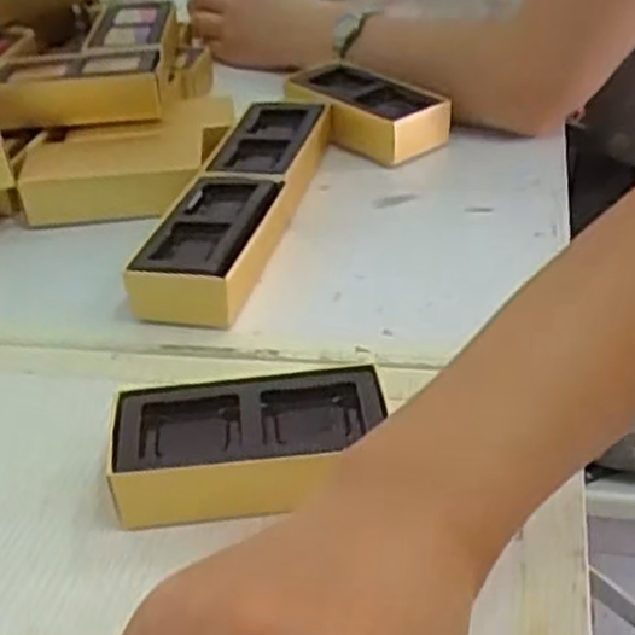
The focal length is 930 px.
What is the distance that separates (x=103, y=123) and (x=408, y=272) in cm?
24.8

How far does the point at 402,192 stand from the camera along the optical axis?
604 millimetres

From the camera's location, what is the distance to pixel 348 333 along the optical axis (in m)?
0.477

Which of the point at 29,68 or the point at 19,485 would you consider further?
the point at 29,68

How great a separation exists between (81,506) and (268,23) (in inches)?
22.40

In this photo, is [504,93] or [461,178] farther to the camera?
[504,93]

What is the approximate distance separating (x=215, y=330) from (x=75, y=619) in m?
0.180

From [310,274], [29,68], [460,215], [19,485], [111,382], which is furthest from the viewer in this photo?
[29,68]

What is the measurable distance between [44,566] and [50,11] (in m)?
0.600

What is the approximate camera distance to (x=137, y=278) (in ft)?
1.578

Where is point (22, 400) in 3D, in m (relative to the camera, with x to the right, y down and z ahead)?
(-0.144, 0.041, 0.450)

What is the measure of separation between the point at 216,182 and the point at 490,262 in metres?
0.169

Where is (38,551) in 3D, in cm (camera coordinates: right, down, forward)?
(-11.5, 9.6, 37.5)

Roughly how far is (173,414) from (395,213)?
243 mm

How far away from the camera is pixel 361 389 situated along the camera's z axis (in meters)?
0.399

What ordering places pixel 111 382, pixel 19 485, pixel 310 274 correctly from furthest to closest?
pixel 310 274 → pixel 111 382 → pixel 19 485

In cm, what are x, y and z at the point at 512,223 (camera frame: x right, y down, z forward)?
(11.7, -5.5, 57.0)

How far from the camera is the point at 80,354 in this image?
1.571 feet

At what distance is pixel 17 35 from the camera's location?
2.391ft

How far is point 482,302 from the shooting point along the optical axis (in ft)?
1.623

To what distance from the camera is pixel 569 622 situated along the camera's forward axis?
323mm

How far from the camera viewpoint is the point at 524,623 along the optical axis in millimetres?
320
